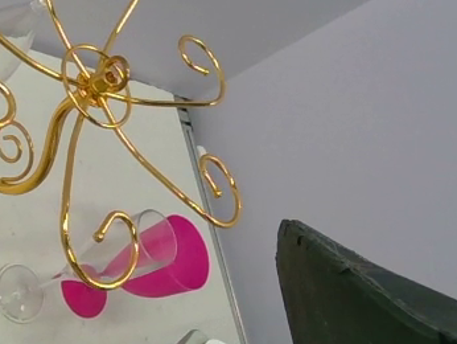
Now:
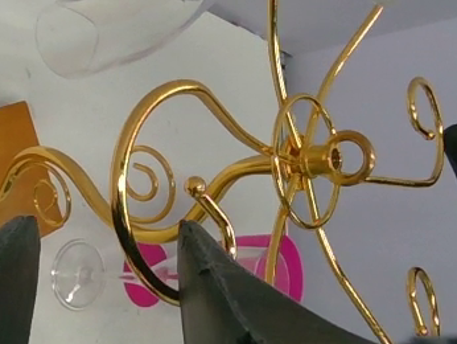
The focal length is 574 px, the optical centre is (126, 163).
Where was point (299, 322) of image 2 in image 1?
on the gripper
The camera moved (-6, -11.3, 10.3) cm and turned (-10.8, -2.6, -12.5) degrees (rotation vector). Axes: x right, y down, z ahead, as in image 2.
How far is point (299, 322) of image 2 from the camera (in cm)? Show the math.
Match in image 1: it moves with the camera, so can't triangulate
Depth ≈ 8.0 cm
